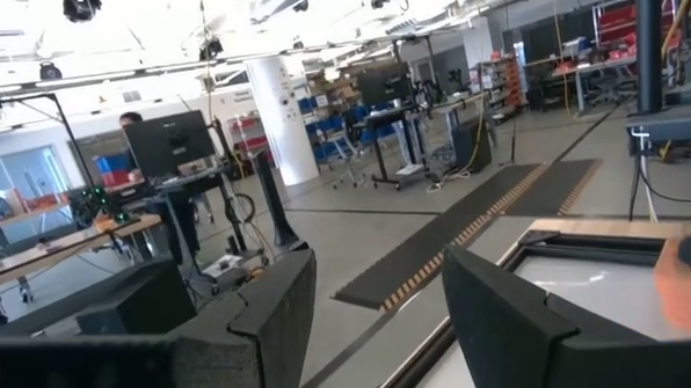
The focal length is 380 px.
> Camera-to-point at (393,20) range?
5.22 metres
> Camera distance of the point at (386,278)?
2.47 metres
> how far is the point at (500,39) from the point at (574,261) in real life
5.23 metres
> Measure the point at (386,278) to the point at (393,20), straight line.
4.08 metres
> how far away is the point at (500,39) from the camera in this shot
5.06 metres
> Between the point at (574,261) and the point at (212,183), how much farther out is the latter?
2.44 metres
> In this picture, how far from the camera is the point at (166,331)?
2.09 metres
